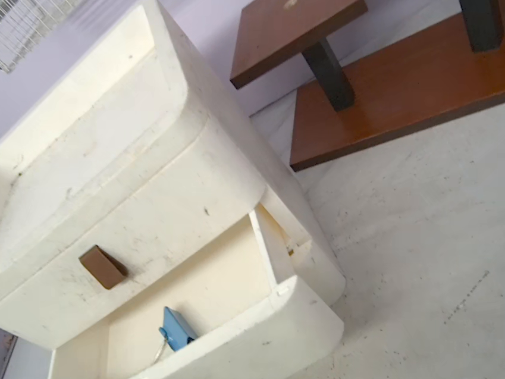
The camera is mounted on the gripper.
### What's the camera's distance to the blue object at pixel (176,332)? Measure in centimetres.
39.4 cm

